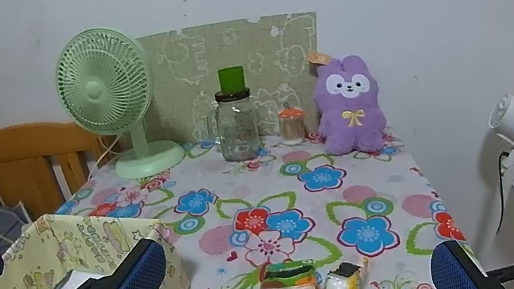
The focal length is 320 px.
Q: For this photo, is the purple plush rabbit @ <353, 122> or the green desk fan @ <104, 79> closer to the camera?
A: green desk fan
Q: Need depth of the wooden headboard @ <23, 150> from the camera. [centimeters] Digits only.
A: 75.9
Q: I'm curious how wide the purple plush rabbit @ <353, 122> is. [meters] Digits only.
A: 0.119
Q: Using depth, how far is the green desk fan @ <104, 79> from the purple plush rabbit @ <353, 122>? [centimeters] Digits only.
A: 47.8
